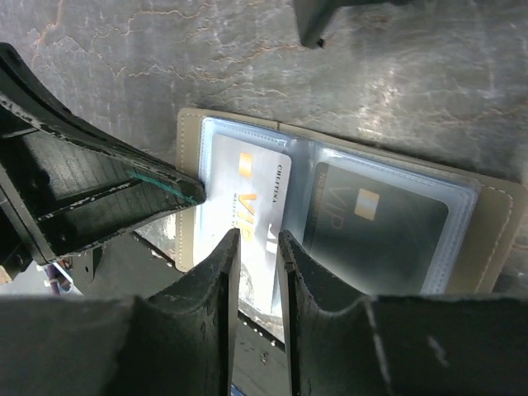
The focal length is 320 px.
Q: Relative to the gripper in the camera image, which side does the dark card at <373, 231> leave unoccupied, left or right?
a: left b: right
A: a: left
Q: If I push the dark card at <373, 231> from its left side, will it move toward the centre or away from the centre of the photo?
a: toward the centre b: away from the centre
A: b: away from the centre
